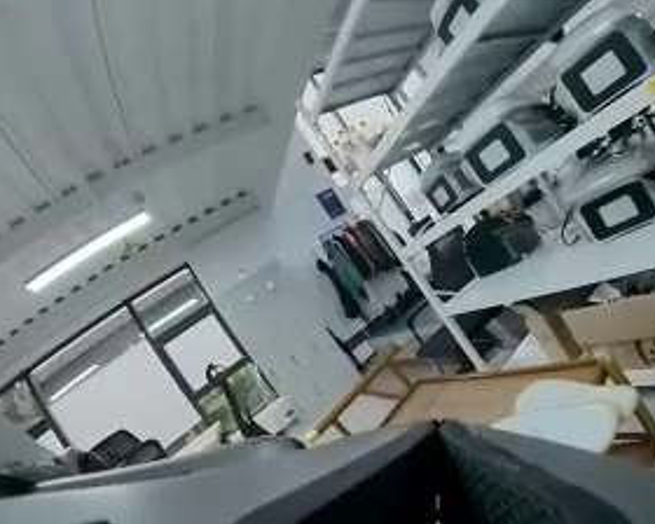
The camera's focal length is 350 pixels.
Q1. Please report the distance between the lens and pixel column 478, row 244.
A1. Its depth is about 1609mm.

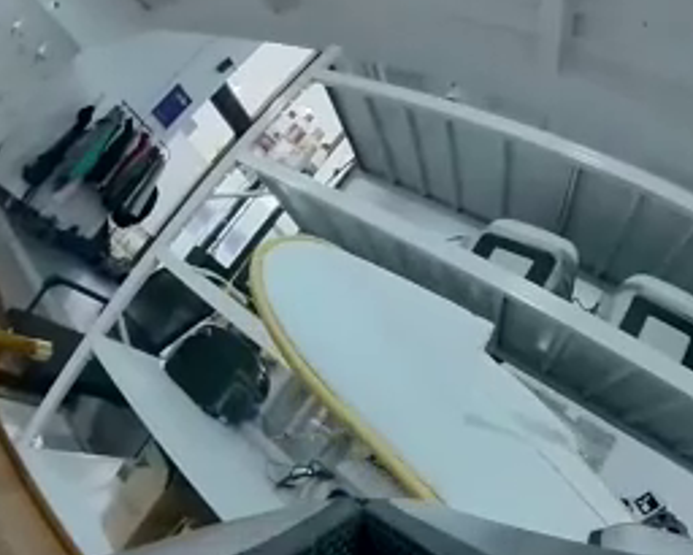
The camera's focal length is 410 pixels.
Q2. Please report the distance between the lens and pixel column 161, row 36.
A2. Its depth is about 3675mm.

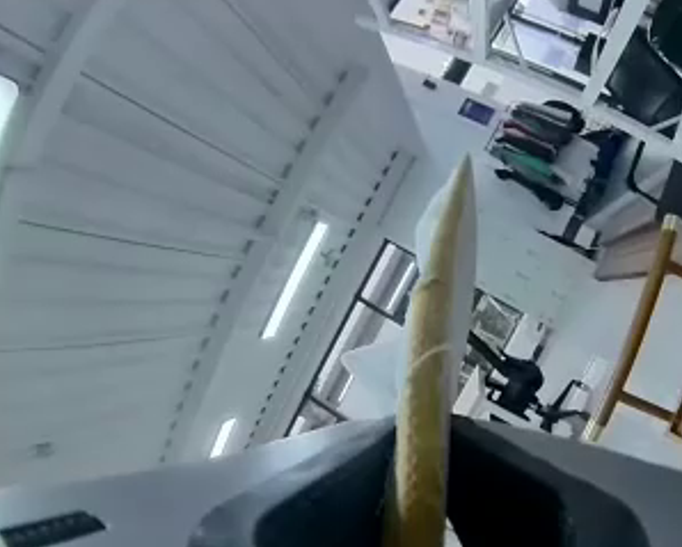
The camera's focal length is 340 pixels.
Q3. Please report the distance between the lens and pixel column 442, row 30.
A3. Its depth is about 1056mm.

